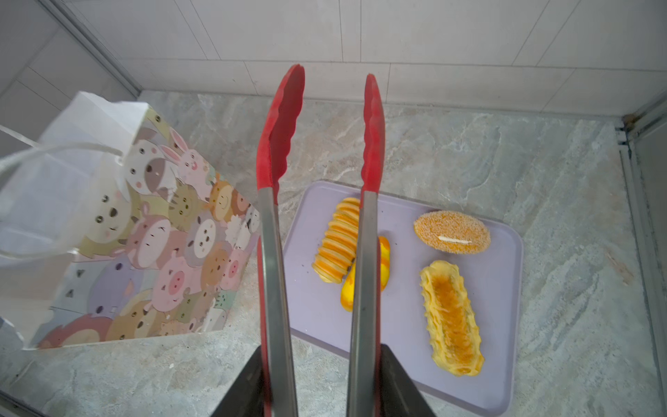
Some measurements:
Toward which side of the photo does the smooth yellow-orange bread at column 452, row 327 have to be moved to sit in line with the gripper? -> left
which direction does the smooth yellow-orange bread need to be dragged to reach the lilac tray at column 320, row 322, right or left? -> left
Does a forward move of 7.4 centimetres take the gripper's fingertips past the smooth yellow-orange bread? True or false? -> false
